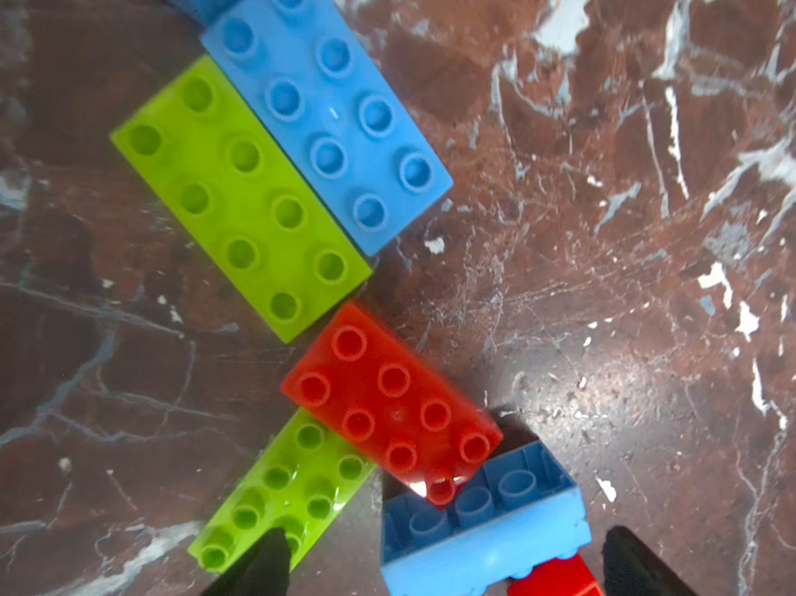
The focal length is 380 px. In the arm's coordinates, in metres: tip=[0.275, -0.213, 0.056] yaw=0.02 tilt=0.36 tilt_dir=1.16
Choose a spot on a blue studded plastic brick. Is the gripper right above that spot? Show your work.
Blue studded plastic brick: at (289, 54)
Spot straight below the gripper: (436, 499)
Gap right in the image ≈ -0.036 m
Gap up in the image ≈ 0.116 m
Image right, in the arm's axes = (cos(yaw), sin(yaw)) = (cos(0.02), sin(0.02)) = (1.000, 0.020)
Image up, in the arm's axes = (-sin(yaw), cos(yaw)) = (-0.020, 1.000)
Move = gap right × image right + gap up × image up = -0.036 × (1.000, 0.020) + 0.116 × (-0.020, 1.000) = (-0.038, 0.115) m
Target = tip + move = (0.275, -0.213) + (-0.038, 0.115) = (0.237, -0.098) m
Distance to move = √((-0.038)² + 0.115²) = 0.121 m
Lined up (within 0.02 m)? 0.121 ≥ 0.02, so no
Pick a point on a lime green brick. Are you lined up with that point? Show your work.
Lime green brick: at (196, 144)
Spot straight below the gripper: (436, 499)
Gap right in the image ≈ -0.060 m
Gap up in the image ≈ 0.095 m
Image right, in the arm's axes = (cos(yaw), sin(yaw)) = (cos(0.02), sin(0.02)) = (1.000, 0.020)
Image up, in the arm's axes = (-sin(yaw), cos(yaw)) = (-0.020, 1.000)
Move = gap right × image right + gap up × image up = -0.060 × (1.000, 0.020) + 0.095 × (-0.020, 1.000) = (-0.062, 0.094) m
Target = tip + move = (0.275, -0.213) + (-0.062, 0.094) = (0.213, -0.119) m
Distance to move = √((-0.062)² + 0.094²) = 0.113 m
Lined up (within 0.02 m)? 0.113 ≥ 0.02, so no
